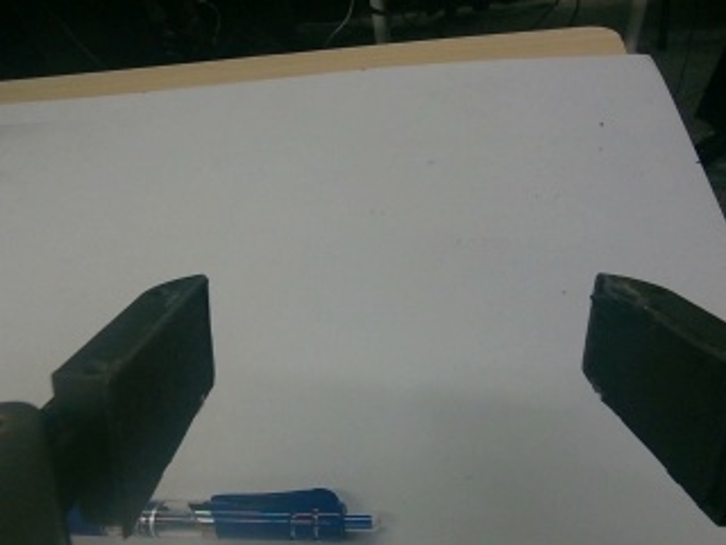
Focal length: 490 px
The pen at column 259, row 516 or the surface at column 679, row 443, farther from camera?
pen at column 259, row 516
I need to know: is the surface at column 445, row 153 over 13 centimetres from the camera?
yes
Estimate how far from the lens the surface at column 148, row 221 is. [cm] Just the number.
30.0
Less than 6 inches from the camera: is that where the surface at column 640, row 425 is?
yes
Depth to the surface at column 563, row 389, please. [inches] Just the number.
7.3
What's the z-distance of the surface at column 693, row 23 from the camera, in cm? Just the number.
155.3
